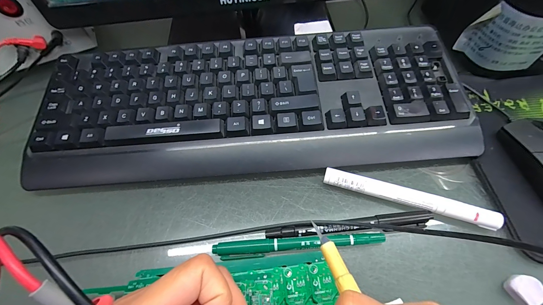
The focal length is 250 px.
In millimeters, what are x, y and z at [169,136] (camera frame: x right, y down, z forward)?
(-98, -16, 240)

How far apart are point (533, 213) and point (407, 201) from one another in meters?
0.105

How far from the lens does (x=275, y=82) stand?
25.7 cm

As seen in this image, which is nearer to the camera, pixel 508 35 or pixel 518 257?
pixel 518 257

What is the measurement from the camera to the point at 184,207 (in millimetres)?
234

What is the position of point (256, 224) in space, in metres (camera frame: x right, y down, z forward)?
(-0.014, 0.063, 0.220)

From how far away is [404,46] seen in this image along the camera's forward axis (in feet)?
0.888

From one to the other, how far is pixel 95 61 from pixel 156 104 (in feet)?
0.338

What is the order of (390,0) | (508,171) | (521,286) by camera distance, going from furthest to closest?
1. (390,0)
2. (508,171)
3. (521,286)

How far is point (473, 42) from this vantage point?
0.921ft

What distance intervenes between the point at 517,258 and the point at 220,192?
0.826 feet

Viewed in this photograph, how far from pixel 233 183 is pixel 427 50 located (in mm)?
250

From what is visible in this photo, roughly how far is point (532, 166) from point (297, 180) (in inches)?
8.31

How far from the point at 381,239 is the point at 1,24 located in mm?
460

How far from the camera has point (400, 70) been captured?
257 mm

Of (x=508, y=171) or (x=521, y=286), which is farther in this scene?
(x=508, y=171)

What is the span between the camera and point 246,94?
0.828 ft

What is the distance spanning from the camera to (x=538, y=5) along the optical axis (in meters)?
0.224

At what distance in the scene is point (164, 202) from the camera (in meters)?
0.237

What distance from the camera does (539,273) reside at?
19.1 centimetres

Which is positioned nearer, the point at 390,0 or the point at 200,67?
the point at 200,67

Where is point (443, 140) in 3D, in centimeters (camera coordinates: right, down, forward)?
(16.4, -1.2, 23.7)

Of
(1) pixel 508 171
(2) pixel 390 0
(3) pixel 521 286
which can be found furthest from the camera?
(2) pixel 390 0
